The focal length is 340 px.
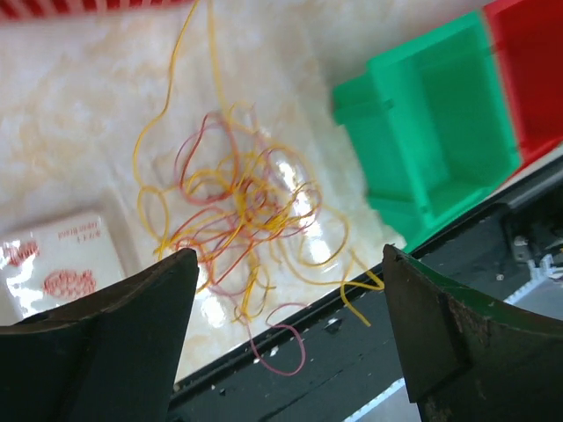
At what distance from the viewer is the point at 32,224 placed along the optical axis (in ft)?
0.809

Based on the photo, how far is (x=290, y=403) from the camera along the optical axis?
0.337 metres

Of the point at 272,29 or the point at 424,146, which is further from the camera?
the point at 424,146

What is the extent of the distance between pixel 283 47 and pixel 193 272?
0.768 feet

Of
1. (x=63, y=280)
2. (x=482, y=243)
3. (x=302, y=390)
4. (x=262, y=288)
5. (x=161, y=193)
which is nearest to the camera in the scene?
(x=63, y=280)

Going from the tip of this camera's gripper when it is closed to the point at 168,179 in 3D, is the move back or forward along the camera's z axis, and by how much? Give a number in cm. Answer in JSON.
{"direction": "forward", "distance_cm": 12.8}

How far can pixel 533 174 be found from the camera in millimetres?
443

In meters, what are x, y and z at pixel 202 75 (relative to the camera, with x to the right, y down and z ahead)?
(-0.068, -0.111, 0.279)

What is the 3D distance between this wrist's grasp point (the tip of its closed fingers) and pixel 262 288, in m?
0.178

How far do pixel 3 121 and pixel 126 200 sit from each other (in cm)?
9.4

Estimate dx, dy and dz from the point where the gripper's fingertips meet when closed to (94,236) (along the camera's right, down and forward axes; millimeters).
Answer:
(-134, -2, 88)

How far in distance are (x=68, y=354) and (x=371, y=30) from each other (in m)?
0.357

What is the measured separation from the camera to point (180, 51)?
271mm

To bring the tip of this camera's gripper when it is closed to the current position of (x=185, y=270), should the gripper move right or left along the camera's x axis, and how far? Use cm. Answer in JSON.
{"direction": "left", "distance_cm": 4.0}

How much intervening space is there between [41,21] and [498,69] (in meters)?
0.354

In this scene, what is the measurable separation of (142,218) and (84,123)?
0.269ft

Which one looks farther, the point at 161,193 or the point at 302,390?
the point at 302,390

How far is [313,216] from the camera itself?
12.95 inches

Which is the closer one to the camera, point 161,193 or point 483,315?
point 483,315

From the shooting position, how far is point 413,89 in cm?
35.3

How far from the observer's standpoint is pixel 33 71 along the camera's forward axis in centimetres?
23.8

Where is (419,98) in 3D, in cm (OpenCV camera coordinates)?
(13.9, -11.8, 35.7)

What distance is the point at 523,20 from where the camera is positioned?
1.171 ft

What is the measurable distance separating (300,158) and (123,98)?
6.04 inches

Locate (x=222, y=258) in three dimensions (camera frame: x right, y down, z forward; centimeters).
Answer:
(-5.6, 4.1, 30.0)

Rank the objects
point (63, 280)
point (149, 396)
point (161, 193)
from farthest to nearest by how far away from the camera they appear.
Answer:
point (161, 193), point (63, 280), point (149, 396)

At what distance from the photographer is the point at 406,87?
0.350 meters
